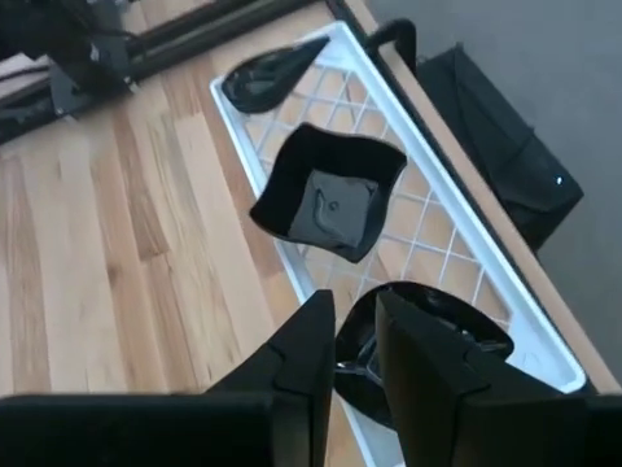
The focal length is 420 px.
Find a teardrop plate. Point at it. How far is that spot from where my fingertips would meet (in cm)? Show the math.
Where the fingertips would meet: at (355, 307), depth ~ 10.9 cm
Teardrop plate: at (270, 75), depth ~ 36.4 cm
Ahead = object depth - fingertip depth = 36.4 - 10.9 = 25.5 cm
Right of the fingertips ~ -4.9 cm
Down from the fingertips ~ -15.6 cm
Total distance = sqrt(ahead**2 + right**2 + down**2) = sqrt(25.5**2 + (-4.9)**2 + (-15.6)**2) = 30.3 cm
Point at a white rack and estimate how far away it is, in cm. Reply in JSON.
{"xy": [445, 247], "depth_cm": 30.8}
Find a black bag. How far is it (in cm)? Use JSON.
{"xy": [490, 123], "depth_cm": 93.5}
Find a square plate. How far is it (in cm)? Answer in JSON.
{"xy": [328, 196], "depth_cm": 32.3}
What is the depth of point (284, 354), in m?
0.070
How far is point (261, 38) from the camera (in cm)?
66.2
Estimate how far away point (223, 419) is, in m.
0.035
